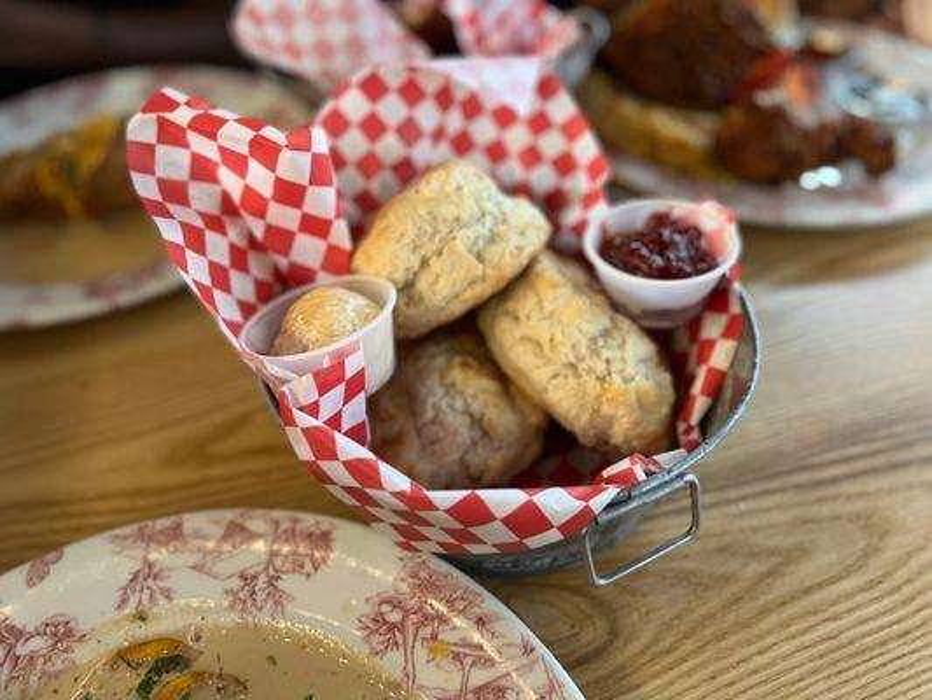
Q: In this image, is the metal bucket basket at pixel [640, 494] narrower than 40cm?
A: yes
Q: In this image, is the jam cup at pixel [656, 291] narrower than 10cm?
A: yes
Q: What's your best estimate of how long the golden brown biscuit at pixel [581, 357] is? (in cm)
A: 9cm
